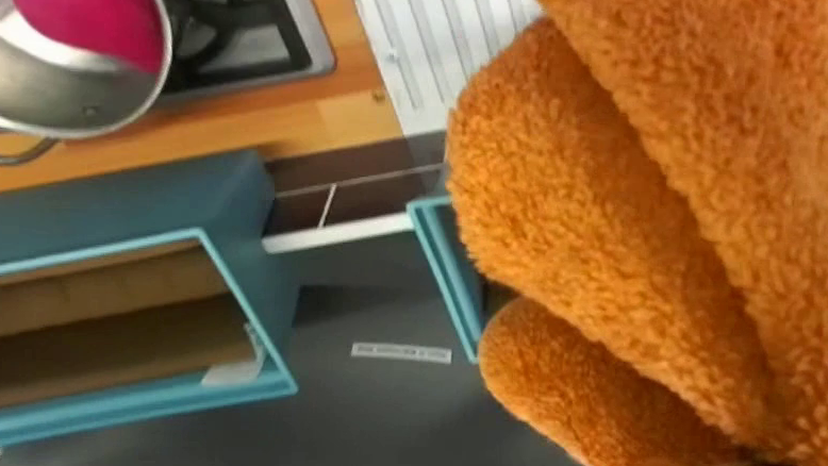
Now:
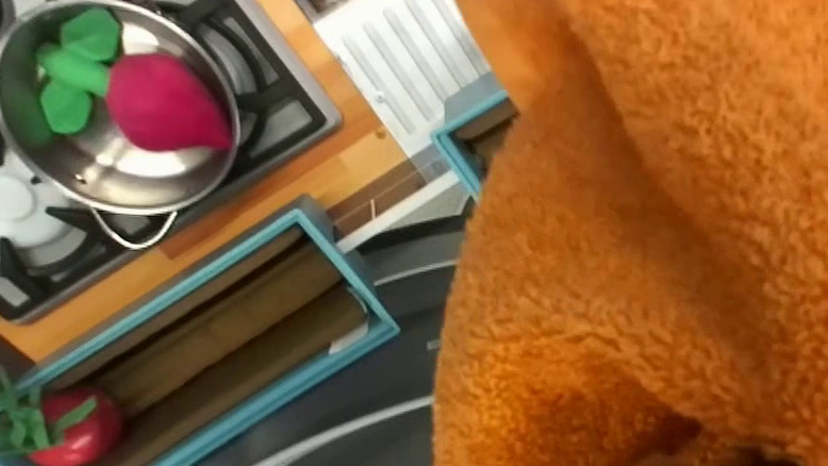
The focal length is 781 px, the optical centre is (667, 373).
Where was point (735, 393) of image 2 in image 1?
moved
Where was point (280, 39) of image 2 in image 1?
out of view
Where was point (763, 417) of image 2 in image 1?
moved
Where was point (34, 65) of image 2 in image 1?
out of view
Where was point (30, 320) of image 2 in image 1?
out of view
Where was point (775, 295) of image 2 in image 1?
moved
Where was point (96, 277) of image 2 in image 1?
out of view
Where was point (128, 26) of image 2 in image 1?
out of view
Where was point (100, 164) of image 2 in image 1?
out of view
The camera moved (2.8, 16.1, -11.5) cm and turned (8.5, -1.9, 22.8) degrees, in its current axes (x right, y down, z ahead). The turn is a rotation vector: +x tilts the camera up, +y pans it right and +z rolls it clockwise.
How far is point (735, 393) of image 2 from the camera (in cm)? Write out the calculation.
In image 1: it moved, so can't triangulate
Estimated depth ≈ 13.4 cm
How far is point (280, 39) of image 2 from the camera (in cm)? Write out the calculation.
In image 1: out of view, so can't triangulate
Estimated depth ≈ 53.8 cm
